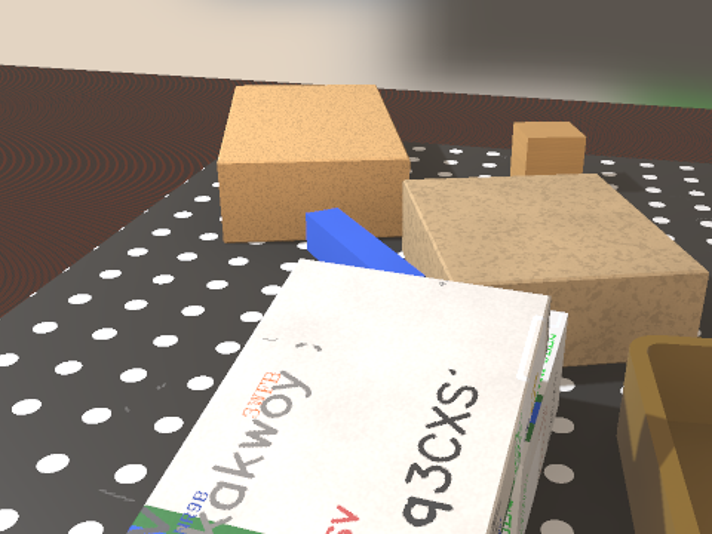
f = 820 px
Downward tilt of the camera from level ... 25 degrees
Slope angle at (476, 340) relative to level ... 16 degrees
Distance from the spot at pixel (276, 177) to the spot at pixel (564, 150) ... 5.7 in
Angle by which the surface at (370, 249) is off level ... 0 degrees
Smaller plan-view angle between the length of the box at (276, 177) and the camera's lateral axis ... 86 degrees
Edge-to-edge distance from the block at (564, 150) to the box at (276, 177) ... 2.5 in
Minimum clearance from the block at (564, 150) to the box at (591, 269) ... 2.4 in
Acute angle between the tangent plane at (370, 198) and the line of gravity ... 0 degrees
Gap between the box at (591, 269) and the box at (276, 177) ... 0.6 in
